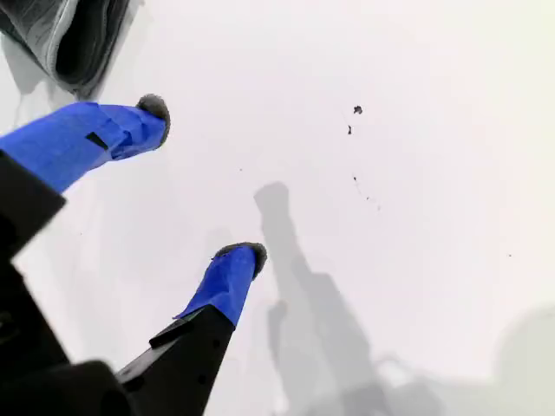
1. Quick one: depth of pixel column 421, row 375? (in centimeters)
approximately 15.0 centimeters
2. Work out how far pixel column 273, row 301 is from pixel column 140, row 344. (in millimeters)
approximately 95 millimeters
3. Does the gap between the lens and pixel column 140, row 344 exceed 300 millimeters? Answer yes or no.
no
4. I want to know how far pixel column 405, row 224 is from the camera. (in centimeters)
approximately 15.3 centimeters
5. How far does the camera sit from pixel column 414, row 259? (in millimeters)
approximately 152 millimeters
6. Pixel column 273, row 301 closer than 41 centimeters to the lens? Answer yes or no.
yes
